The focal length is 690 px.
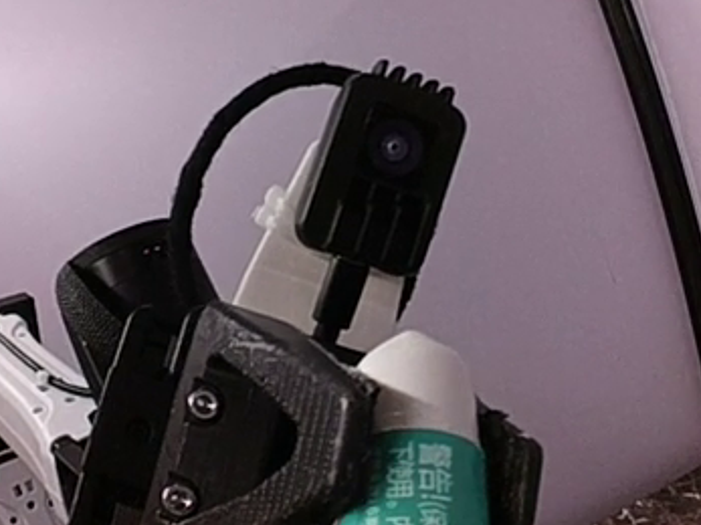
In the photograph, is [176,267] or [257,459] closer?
[257,459]

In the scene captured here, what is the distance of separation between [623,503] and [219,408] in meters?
0.823

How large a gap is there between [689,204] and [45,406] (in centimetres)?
76.9

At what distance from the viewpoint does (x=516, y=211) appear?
2.575 ft

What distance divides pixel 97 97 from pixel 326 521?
0.684 meters

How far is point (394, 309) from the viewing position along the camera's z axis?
0.641ft

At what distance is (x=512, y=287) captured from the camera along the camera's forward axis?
78.3 cm

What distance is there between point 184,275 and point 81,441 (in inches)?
5.17

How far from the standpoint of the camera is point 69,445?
310 millimetres

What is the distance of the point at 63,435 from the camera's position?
318 mm

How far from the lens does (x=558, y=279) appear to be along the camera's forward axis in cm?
79.7

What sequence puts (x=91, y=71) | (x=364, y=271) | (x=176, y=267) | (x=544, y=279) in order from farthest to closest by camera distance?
(x=544, y=279) → (x=91, y=71) → (x=176, y=267) → (x=364, y=271)

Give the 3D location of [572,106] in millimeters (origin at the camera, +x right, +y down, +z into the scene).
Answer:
(271, -190, 801)

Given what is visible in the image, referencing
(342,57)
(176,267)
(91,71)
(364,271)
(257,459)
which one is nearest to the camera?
(257,459)

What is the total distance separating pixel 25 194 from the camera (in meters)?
0.676

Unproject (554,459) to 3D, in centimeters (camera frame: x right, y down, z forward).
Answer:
(24.4, 24.2, 79.5)

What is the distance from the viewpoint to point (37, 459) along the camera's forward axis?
326 millimetres

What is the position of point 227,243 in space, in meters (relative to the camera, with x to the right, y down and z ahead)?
(-0.129, -0.019, 0.719)

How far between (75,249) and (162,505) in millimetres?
607

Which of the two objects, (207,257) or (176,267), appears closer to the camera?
(176,267)

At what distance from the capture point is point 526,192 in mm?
787

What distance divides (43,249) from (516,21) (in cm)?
60.1
